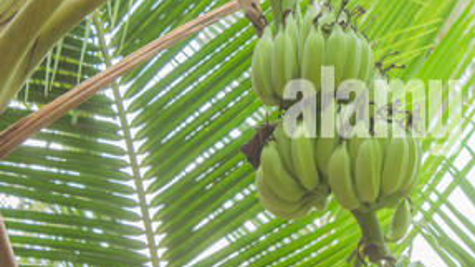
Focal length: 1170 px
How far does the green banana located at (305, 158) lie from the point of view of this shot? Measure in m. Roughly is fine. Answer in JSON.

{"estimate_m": 2.1}

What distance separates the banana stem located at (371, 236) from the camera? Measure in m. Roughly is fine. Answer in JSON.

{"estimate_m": 2.0}

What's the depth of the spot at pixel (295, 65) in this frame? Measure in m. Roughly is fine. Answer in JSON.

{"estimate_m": 2.1}

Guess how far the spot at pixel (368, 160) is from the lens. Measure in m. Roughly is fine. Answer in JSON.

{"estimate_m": 2.0}

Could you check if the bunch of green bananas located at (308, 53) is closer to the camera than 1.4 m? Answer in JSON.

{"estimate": false}

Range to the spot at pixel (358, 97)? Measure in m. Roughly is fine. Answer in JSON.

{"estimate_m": 2.1}

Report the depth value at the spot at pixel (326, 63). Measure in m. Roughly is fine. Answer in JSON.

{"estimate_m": 2.1}

